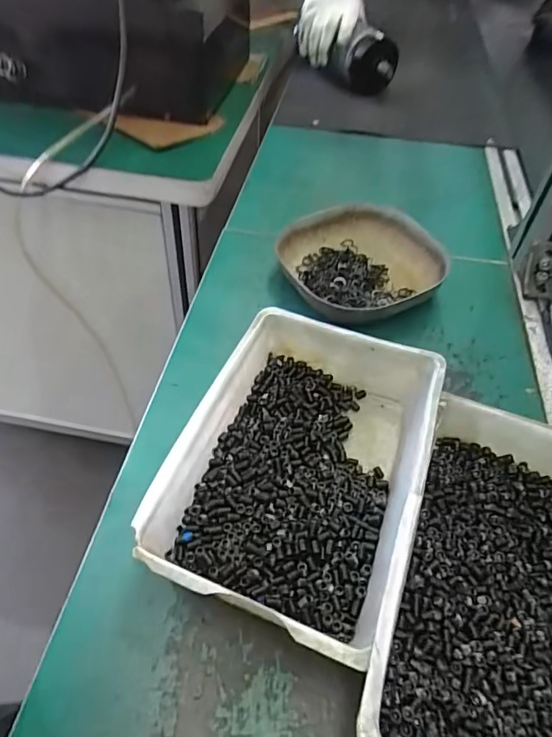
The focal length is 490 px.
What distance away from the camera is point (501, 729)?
9.27 inches

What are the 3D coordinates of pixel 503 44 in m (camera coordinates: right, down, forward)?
(0.477, -0.678, 1.034)

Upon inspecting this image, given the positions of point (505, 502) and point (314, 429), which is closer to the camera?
point (505, 502)

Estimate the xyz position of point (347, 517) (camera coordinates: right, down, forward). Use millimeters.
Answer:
(44, 93, 306)

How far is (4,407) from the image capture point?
1057 millimetres

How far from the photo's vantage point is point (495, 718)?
238 millimetres

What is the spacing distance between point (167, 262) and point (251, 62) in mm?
366

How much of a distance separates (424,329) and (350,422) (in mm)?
123

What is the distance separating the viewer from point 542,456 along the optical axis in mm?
318

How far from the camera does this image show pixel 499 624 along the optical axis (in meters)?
0.27

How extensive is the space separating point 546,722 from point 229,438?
0.735 feet

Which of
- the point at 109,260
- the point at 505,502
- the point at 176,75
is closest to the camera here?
the point at 505,502

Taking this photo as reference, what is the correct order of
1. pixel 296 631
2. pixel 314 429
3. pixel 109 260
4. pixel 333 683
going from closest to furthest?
pixel 296 631, pixel 333 683, pixel 314 429, pixel 109 260

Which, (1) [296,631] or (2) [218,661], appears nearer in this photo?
(1) [296,631]

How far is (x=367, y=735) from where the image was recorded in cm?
20.0

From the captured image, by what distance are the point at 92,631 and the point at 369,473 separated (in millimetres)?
191

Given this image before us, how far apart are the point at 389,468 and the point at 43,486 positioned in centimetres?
99.2

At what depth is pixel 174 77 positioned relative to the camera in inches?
30.61

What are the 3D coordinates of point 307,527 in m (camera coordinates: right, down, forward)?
(0.019, 0.095, 0.296)

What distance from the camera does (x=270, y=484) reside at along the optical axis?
0.31 m

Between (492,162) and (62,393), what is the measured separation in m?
0.84

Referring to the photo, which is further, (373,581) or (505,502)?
(505,502)

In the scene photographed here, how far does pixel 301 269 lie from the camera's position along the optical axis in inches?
19.15
